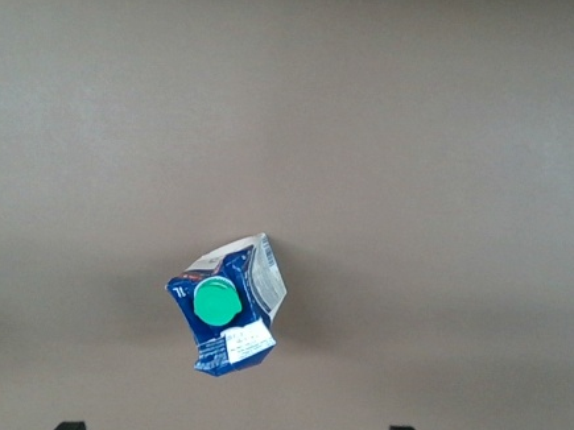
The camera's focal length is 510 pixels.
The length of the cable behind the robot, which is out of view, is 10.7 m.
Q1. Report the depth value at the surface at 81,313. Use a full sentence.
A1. Seen from the camera, the surface at 81,313 lies at a depth of 21.8 in.

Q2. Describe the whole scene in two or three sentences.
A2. A crumpled, mostly blue and white carton with a round green cap sits on a plain brownish-grey surface. The rest of the surface is empty, with soft shadows on either side of the carton. Small dark shapes, probably the gripper's tips, show at the bottom edge.

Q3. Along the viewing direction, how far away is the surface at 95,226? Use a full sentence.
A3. The depth at the surface at 95,226 is 21.6 in.

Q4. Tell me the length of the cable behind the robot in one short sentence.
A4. The cable behind the robot is 10.7 m long.

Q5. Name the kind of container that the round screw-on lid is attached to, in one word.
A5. Carton

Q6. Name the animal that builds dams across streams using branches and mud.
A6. The beaver

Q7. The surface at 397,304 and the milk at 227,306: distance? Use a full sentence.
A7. In the real scene, the surface at 397,304 and the milk at 227,306 are separated by 10.1 in, point to point.

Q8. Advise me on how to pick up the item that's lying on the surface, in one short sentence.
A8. Grip it gently by its sides, since its thin walls are already crumpled and could crush further.

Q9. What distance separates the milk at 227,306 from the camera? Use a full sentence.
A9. The distance between the lens and the milk at 227,306 is 13.7 in.

